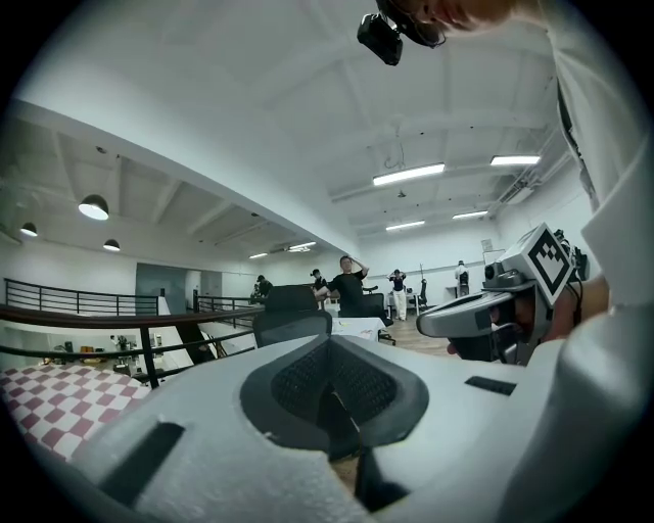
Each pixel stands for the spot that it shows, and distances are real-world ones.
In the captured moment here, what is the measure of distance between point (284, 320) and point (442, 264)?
6337 mm

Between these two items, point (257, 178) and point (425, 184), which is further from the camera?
point (425, 184)

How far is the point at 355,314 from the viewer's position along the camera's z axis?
2.367m

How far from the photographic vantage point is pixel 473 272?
4.533 meters

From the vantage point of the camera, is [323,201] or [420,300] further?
[420,300]

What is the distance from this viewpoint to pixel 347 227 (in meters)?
4.976

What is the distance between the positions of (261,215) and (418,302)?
5464mm

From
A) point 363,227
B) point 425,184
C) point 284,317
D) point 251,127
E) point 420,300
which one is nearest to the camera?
point 284,317

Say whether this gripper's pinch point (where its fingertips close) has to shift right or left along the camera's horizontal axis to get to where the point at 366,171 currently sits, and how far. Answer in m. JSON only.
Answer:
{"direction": "right", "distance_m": 0.885}

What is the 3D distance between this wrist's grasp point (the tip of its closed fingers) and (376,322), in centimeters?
178.0

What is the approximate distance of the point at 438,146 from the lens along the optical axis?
2442mm

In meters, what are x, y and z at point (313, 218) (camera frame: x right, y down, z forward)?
(-0.294, -0.808, 2.929)

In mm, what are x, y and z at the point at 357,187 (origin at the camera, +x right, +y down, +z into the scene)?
(767, -1952, 3929)

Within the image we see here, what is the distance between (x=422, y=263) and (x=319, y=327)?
19.261 ft

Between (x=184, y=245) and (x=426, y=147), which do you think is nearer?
(x=426, y=147)

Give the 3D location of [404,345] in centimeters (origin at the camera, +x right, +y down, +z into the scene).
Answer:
(142.7, 162.5, 256.3)

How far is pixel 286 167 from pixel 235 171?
1094 millimetres

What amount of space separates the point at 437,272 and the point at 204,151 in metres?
7.006

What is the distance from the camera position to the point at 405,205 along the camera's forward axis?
4793mm

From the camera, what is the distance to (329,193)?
3927 millimetres

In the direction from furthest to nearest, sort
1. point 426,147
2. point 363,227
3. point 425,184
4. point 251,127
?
point 363,227
point 425,184
point 426,147
point 251,127

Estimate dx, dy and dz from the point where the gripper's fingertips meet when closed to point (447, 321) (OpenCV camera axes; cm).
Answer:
(11.1, 0.8, 1.8)

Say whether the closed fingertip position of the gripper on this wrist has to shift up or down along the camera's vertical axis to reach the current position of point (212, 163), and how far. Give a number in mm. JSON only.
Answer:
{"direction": "up", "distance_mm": 986}

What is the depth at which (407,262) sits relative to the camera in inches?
226.44

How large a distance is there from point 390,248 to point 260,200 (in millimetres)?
5466

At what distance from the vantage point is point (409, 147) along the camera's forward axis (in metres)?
2.593

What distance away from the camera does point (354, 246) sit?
5309mm
